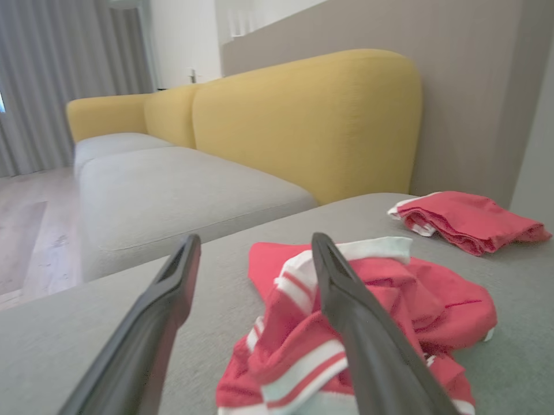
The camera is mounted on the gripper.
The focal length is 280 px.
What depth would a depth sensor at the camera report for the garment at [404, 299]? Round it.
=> 19 centimetres
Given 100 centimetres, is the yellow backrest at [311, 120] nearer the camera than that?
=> Yes
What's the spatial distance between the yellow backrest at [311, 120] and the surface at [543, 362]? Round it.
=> 67 centimetres
